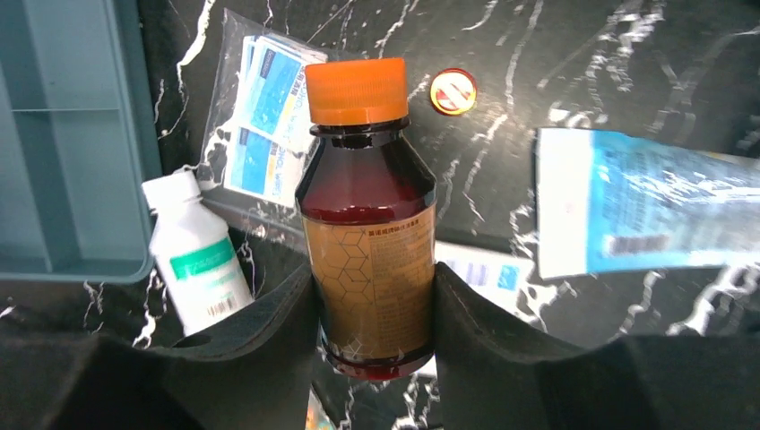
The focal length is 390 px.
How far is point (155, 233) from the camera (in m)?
0.226
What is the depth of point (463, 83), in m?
0.220
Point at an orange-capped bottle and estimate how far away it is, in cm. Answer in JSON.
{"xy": [365, 193], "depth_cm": 10.5}
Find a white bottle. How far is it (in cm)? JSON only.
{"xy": [191, 245], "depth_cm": 22.1}
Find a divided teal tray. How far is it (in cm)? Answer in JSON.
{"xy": [80, 145], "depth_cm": 25.6}
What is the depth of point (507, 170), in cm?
23.3
